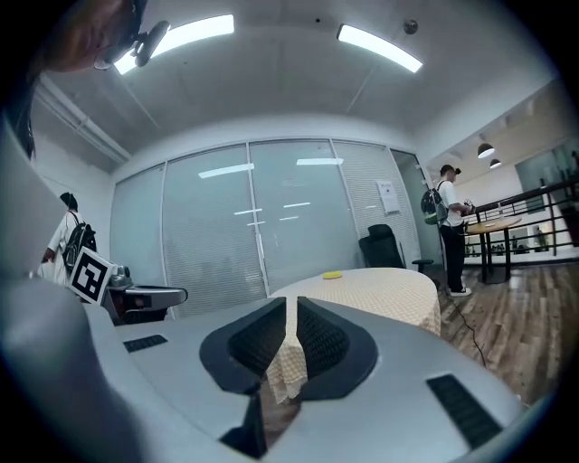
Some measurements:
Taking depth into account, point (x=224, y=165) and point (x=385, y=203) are 2.1 m apart.
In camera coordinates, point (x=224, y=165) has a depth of 1.4 m.
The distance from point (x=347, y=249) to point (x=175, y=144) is 2.6 m.
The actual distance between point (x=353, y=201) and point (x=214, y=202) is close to 1.6 m.
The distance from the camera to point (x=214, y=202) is 1.3 m.
